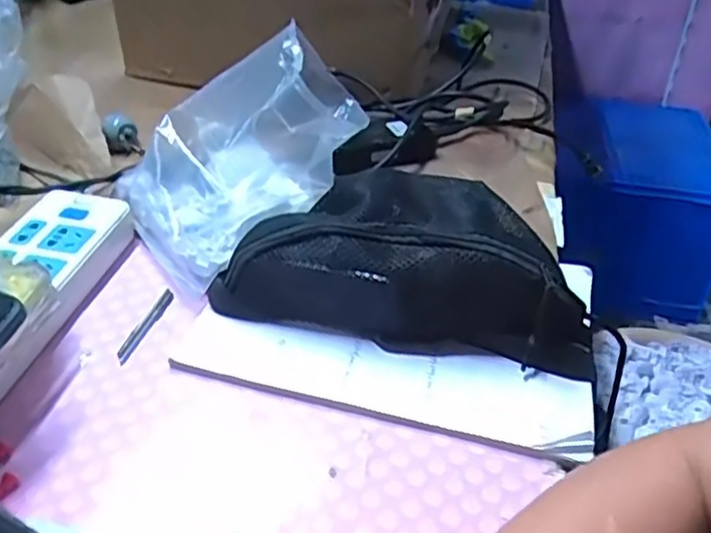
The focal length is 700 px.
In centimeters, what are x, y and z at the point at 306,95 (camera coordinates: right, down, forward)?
(-3.9, -13.8, 56.2)

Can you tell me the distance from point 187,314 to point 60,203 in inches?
7.02

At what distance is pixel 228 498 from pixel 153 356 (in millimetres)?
143

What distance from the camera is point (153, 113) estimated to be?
0.929 metres

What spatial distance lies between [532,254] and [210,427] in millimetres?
257

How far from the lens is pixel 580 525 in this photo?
30.2 cm

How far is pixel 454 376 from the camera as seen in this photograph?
504mm

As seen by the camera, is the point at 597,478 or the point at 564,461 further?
the point at 564,461

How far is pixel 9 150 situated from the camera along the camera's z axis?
72.7 centimetres

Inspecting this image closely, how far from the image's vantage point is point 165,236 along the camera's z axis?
0.604 meters

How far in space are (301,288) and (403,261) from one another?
81 mm

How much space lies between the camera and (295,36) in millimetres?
666

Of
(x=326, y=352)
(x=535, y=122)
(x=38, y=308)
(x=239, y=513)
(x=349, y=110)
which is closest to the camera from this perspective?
(x=239, y=513)

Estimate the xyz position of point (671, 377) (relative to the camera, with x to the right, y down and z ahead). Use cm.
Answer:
(43.2, 15.1, 95.4)

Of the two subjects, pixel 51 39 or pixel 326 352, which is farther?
pixel 51 39

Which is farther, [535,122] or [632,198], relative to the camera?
[632,198]

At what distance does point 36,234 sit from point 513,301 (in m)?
0.393

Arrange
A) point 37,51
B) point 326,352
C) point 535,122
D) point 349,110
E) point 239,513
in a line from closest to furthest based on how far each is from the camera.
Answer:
point 239,513, point 326,352, point 349,110, point 535,122, point 37,51

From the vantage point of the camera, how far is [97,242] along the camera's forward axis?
56.9 centimetres

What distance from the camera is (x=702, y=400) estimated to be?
891 mm

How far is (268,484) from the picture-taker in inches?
16.87

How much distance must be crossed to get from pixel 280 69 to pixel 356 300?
259mm

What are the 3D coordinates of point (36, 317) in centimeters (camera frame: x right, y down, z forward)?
(-21.5, 3.4, 47.0)
